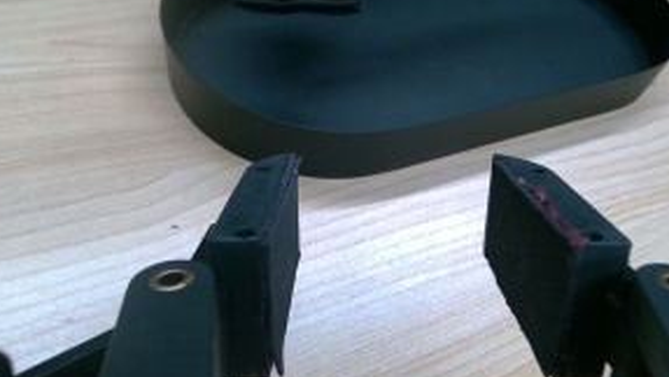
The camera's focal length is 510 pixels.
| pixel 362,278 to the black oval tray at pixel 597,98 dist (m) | 0.158 |
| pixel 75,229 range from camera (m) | 0.186 |
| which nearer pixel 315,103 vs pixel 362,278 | pixel 362,278 |
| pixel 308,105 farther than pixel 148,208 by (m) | 0.044 |
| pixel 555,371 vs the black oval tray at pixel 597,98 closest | pixel 555,371 |
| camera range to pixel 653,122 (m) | 0.273 |
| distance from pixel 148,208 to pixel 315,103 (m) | 0.091 |
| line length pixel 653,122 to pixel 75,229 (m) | 0.289 |
